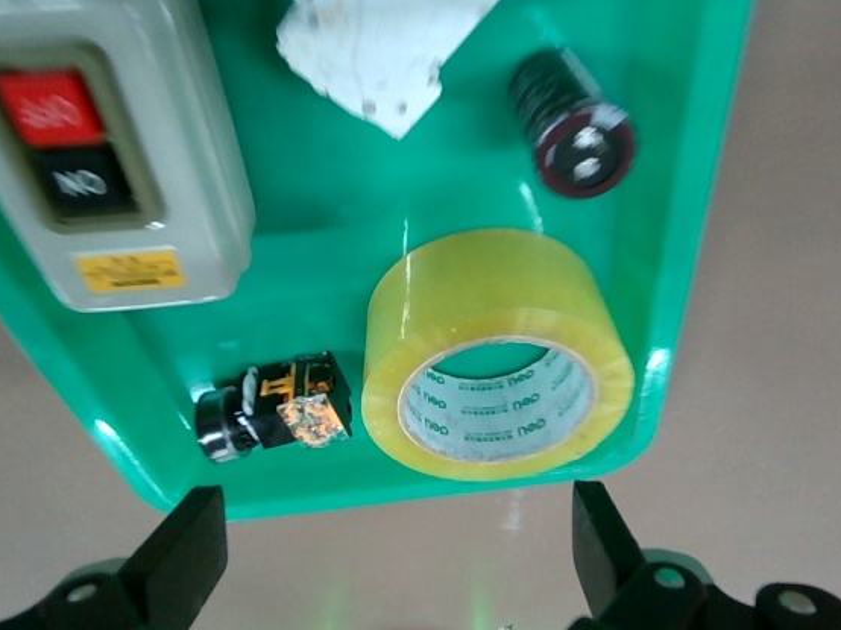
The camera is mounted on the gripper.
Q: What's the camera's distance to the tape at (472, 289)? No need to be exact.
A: 9 inches.
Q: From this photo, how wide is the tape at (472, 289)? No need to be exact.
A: 4 inches.
